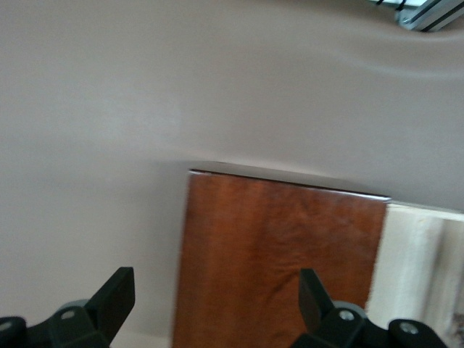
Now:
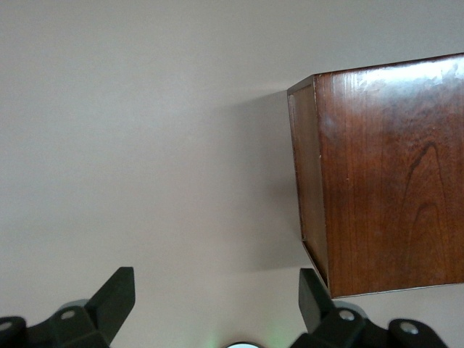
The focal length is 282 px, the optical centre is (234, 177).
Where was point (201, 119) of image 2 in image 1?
[123, 165]
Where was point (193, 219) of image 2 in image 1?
[92, 261]
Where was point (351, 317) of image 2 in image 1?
on the gripper
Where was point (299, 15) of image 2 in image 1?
[241, 94]
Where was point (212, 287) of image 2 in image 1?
hidden
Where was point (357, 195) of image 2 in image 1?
[210, 303]
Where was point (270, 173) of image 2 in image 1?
[177, 238]
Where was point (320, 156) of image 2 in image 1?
[180, 252]
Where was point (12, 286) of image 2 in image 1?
out of view
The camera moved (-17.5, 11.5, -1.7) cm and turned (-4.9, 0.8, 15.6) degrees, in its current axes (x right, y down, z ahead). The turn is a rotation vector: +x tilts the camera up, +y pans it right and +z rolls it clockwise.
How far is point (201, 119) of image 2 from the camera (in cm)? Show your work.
Same point in image 1: (123, 165)
Lens distortion: small
Without the rotation = (123, 165) rotated by (4.9, -0.8, -15.6) degrees = (116, 172)
Disparity in x = 116 − 201 = -85 px
Pixels from centre = 116 − 234 = -118 px
Depth = (focal length × move right − pixels from centre × move ahead) / disparity = (282 × (-17.5) − (-118) × (-1.7)) / (-85) = (-4935 − 200.6) / (-85) = -5135.6 / (-85) = 60.4 cm
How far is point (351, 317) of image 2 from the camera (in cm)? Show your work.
Same point in image 1: it moves with the camera, so can't triangulate
Depth ≈ 10.2 cm
